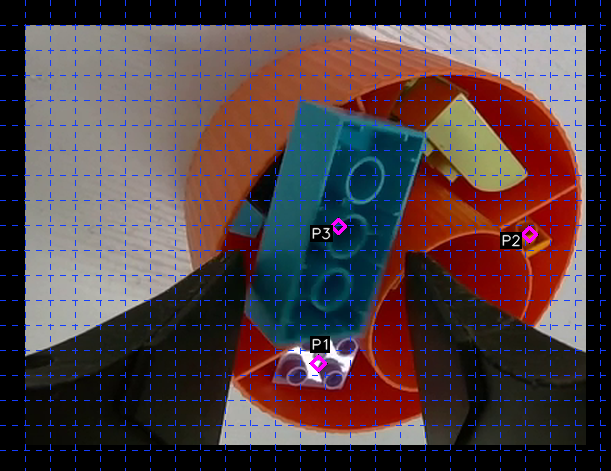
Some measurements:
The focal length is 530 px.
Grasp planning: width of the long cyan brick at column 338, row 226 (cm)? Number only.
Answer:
3.4
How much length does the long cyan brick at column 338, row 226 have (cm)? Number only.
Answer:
6.1
